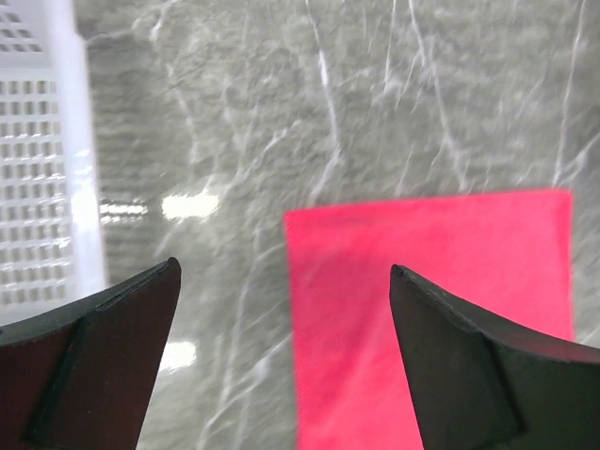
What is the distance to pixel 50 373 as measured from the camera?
0.073 metres

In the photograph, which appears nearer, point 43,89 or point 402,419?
point 43,89

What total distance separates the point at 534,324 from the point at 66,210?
43.5 cm

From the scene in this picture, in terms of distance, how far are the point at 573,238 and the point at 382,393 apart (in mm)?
254

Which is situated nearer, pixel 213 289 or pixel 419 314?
pixel 419 314

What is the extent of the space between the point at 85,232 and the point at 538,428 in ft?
0.678

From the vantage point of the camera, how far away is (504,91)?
1.189ft

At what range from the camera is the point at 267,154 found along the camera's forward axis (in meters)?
0.318

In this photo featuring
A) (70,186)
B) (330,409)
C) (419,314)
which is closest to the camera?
(419,314)

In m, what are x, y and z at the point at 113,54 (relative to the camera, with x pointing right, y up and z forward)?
(-0.151, 0.138, 0.295)

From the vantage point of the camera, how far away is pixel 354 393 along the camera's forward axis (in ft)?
1.074

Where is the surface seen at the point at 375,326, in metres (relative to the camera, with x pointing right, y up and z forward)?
(0.068, -0.091, 0.331)

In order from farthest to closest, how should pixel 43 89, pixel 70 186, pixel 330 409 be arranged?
pixel 330 409
pixel 43 89
pixel 70 186

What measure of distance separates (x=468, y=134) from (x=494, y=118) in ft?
0.111

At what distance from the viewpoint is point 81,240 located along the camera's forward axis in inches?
7.65

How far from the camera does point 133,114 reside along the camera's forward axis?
0.298 m

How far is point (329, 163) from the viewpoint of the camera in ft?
1.078

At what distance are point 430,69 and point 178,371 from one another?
1.160 feet

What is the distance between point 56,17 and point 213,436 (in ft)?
1.043

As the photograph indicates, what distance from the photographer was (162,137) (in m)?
0.302

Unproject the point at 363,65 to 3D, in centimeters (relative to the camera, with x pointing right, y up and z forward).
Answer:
(5.7, 14.5, 33.5)

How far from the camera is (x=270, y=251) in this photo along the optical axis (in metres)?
0.319

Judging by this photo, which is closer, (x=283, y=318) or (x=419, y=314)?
(x=419, y=314)
